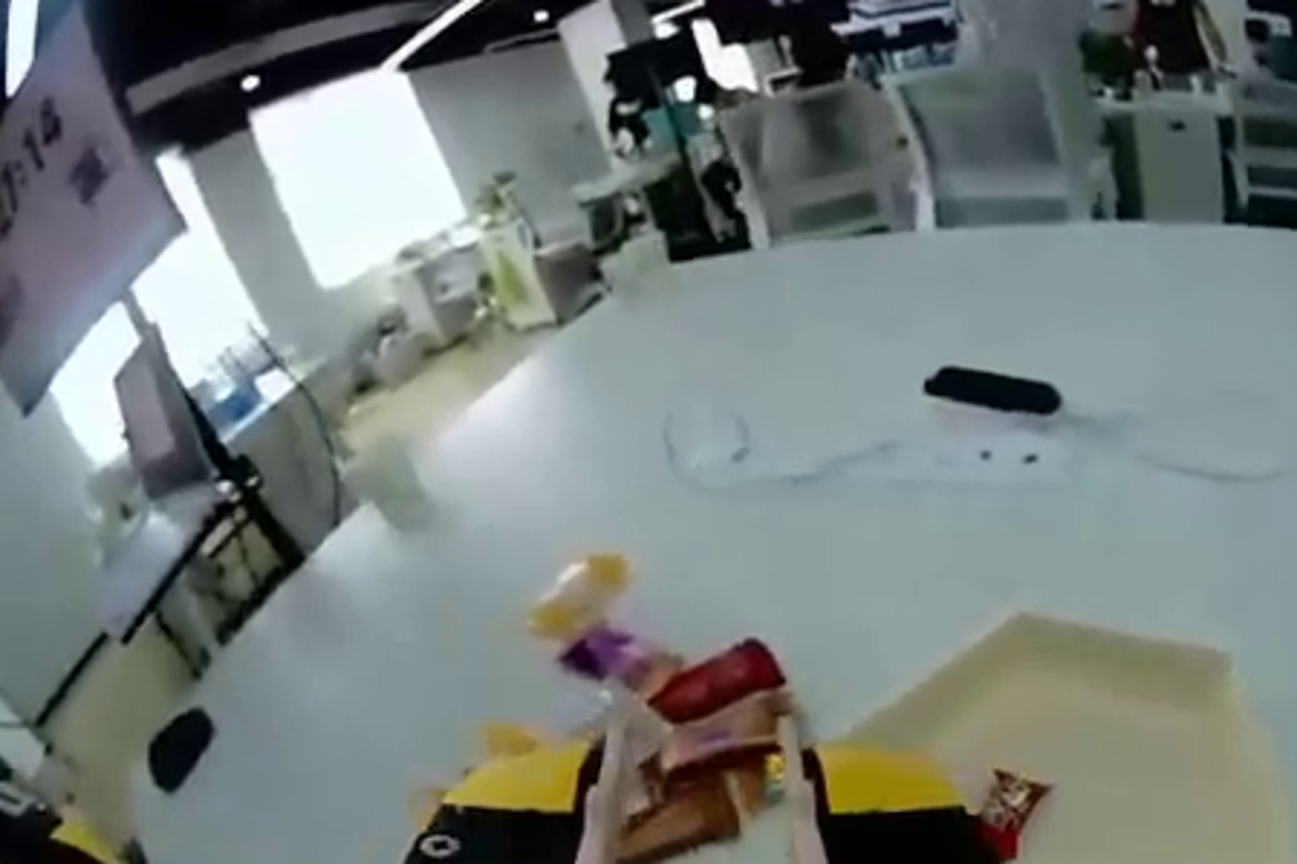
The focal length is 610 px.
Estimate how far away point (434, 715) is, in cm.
37.0
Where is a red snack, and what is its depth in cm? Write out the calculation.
Location: (714, 683)
Edges: (660, 710), (773, 658)
Size in the image = √((773 − 660)² + (710 − 658)²) = 124 px
Real size ≈ 6.8 cm
Depth = focal length × real size ÷ size in the image = 610 × 6.8 ÷ 124 = 33.5 cm
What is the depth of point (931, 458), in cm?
43.2
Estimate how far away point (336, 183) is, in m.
3.87
